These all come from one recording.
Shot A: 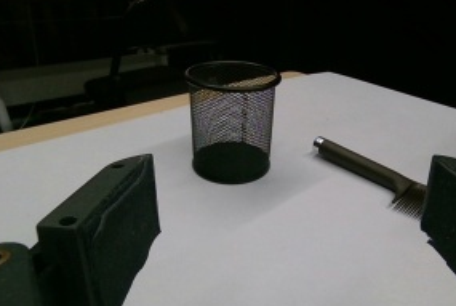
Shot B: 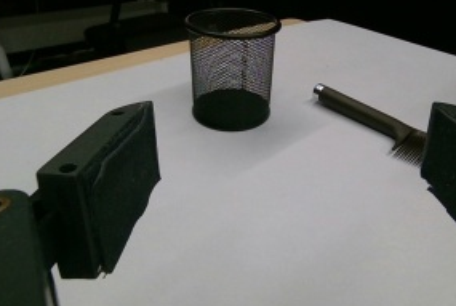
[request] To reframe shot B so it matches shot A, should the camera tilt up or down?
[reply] up
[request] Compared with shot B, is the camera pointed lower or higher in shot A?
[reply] higher
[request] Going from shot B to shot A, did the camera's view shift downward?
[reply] no
